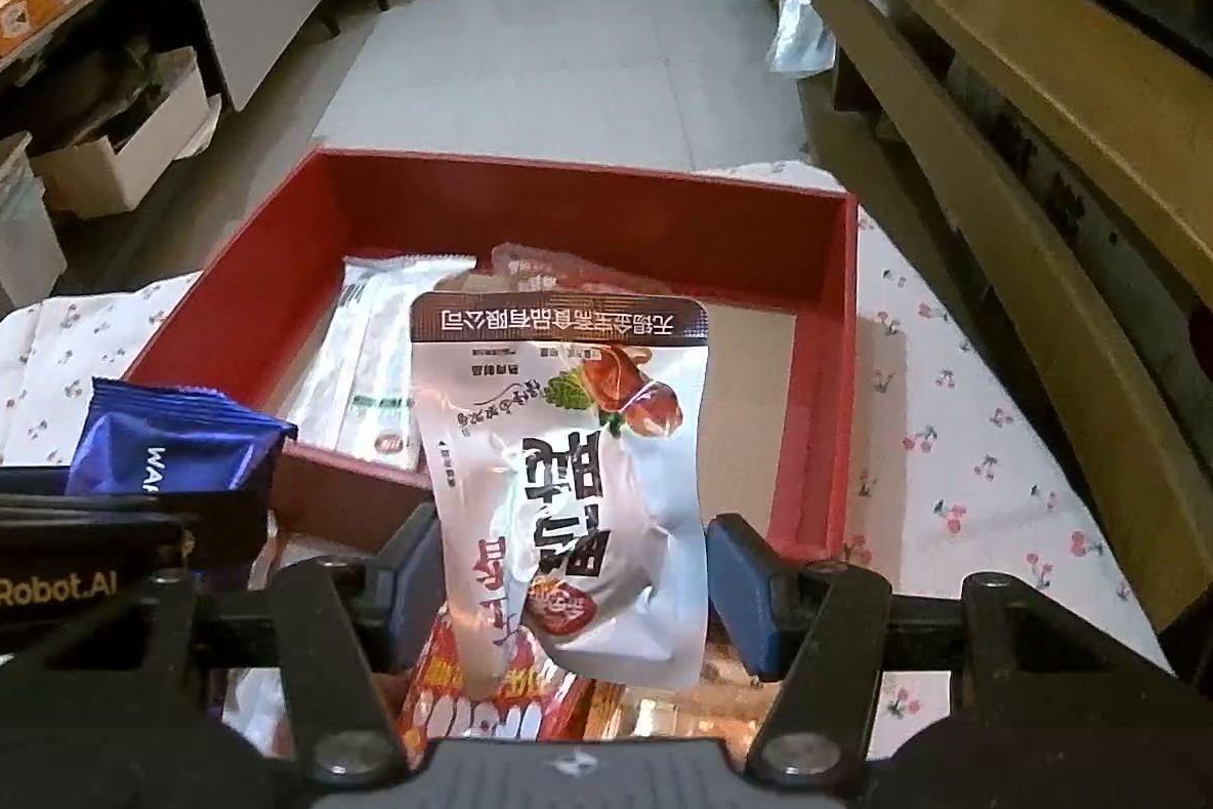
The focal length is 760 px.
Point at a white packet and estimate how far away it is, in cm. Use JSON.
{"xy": [554, 407], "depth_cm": 15.0}
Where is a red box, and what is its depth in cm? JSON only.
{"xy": [753, 245], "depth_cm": 35.6}
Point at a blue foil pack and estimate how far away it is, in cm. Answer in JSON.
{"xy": [144, 440], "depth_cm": 18.8}
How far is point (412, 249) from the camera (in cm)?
41.8
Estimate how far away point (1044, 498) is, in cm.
28.4
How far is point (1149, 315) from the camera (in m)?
0.297
